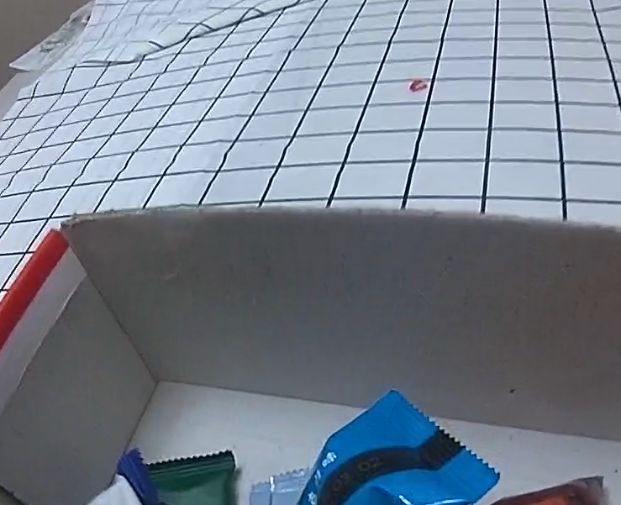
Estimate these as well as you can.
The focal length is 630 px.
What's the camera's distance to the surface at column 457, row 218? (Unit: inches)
8 inches
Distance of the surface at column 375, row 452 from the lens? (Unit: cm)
14 centimeters
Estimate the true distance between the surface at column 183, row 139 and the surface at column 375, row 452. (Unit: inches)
17 inches
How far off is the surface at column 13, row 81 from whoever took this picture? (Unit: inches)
32 inches
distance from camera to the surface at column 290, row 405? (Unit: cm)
29 centimeters
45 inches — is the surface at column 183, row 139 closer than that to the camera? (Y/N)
Y
